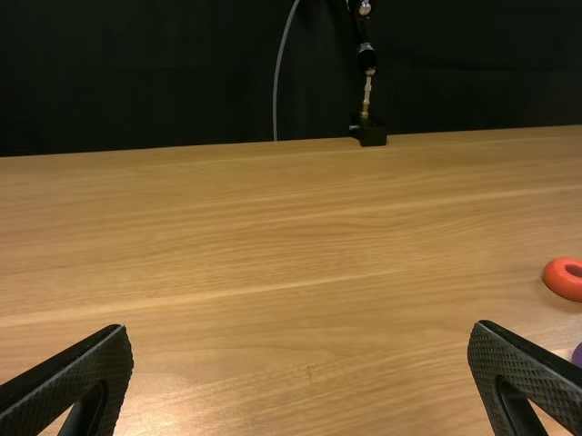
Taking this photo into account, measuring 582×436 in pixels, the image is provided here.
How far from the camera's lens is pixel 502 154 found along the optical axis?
0.58m

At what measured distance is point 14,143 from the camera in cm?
59.4

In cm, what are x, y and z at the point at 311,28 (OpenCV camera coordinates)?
(3.0, -32.2, 60.6)

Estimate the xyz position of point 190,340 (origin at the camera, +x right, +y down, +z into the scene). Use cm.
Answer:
(-7.7, 9.3, 26.5)

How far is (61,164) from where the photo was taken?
0.51 m

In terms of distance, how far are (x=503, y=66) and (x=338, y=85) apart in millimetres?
359

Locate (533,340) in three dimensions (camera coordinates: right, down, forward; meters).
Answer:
(0.184, 0.096, 0.271)

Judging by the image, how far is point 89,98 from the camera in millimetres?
584

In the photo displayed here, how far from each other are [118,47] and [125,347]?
0.61 metres

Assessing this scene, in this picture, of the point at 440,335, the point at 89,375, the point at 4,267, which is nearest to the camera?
the point at 89,375

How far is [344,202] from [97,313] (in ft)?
0.95

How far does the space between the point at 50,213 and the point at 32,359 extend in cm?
21.1

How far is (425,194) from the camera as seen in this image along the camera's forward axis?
18.26 inches

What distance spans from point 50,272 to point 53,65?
40.0cm

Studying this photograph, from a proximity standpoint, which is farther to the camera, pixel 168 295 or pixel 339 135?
pixel 339 135

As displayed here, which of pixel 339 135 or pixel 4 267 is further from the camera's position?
pixel 339 135

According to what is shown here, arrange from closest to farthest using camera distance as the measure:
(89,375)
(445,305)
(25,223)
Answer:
(89,375), (445,305), (25,223)

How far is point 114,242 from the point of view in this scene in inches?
14.30

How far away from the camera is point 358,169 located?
0.52 m

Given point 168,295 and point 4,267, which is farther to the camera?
point 4,267

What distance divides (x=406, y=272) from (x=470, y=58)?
57.6 centimetres

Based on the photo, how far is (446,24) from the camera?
2.175 ft

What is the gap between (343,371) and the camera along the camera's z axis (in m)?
0.25
